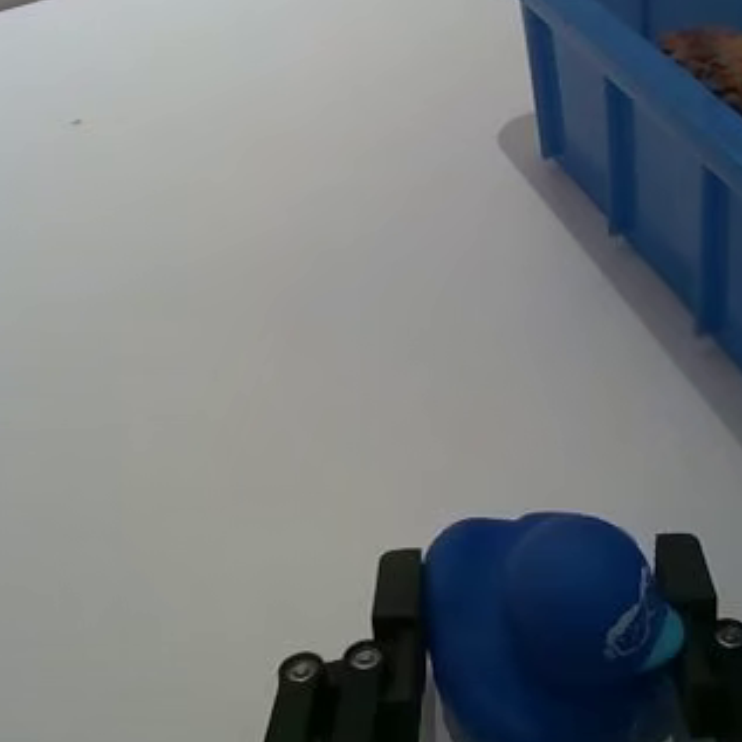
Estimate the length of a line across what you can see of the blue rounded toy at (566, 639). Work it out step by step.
Physical size ≈ 4.2 cm
Opposite edges: (433, 647), (687, 632)
Size in pixels = √((687 − 433)² + (647 − 632)²) = 254 px
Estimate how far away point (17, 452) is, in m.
0.229
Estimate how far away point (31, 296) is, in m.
0.271
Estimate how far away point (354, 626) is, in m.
0.189
